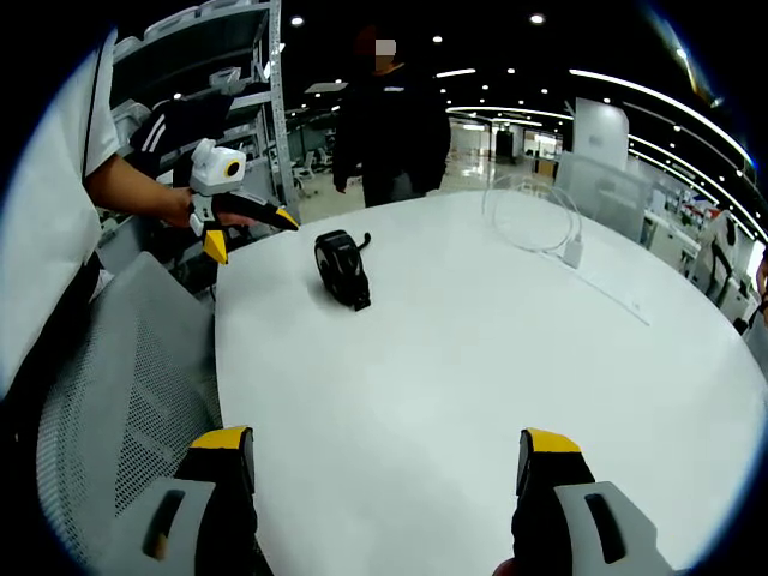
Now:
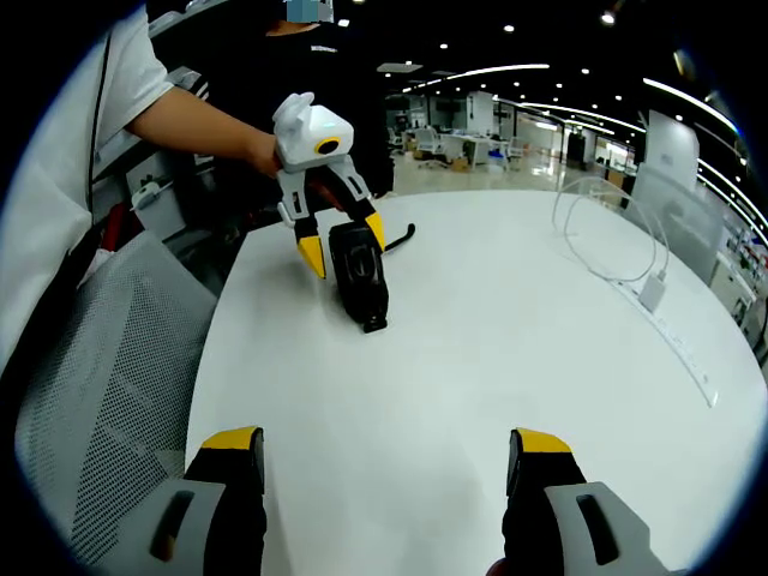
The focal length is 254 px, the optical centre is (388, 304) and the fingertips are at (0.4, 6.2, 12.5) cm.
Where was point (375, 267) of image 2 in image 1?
[357, 261]
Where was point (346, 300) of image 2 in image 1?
[335, 290]
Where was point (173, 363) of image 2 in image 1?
[187, 370]
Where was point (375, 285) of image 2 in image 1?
[357, 275]
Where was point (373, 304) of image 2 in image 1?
[358, 290]
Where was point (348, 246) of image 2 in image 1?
[335, 247]
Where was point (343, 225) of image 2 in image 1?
[326, 234]
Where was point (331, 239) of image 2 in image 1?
[318, 244]
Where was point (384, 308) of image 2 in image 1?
[366, 291]
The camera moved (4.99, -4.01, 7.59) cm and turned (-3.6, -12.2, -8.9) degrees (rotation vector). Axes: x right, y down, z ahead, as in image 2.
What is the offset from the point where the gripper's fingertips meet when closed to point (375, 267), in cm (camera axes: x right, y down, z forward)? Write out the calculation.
Match in image 1: (357, 261)
Lens distortion: small
Without the rotation = (357, 261) rotated by (3.6, 12.2, 8.9) degrees = (419, 244)
Shift in x = 419 − 375 = 44 px
Pixels from centre = 419 − 388 = 31 px
Depth = (focal length × move right − pixels from centre × move ahead) ÷ shift = (254 × 4.99 − 31 × 7.59) ÷ 44 = (1267.46 − 235.29) ÷ 44 = 1032.17 ÷ 44 = 23.5 cm
Right of the camera = (x − centre x) × depth ÷ focal length = (375 − 388) × 23.5 ÷ 254 = -1.2 cm
Down from the camera = (y − centre y) × depth ÷ focal length = (267 − 304) × 23.5 ÷ 254 = -3.4 cm
Offset = (right, down, depth) − fingertips = (-1.2, -3.4, 23.5) − (0.4, 6.2, 12.5) = (-1.6, -9.6, 11.0) cm
Would closing now pinch that exact spot? no
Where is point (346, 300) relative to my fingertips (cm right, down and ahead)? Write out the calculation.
Match in image 1: (335, 290)
Lens distortion: small
Without the rotation = (335, 290) rotated by (3.6, 12.2, 8.9) degrees = (393, 271)
Shift in x = 393 − 346 = 47 px
Pixels from centre = 393 − 388 = 5 px
Depth = (focal length × move right − pixels from centre × move ahead) ÷ shift = (254 × 4.99 − 5 × 7.59) ÷ 47 = (1267.46 − 37.95) ÷ 47 = 1229.51 ÷ 47 = 26.2 cm
Right of the camera = (x − centre x) × depth ÷ focal length = (346 − 388) × 26.2 ÷ 254 = -4.3 cm
Down from the camera = (y − centre y) × depth ÷ focal length = (300 − 304) × 26.2 ÷ 254 = -0.4 cm
Offset = (right, down, depth) − fingertips = (-4.3, -0.4, 26.2) − (0.4, 6.2, 12.5) = (-4.7, -6.6, 13.7) cm
Would closing now pinch that exact spot? no
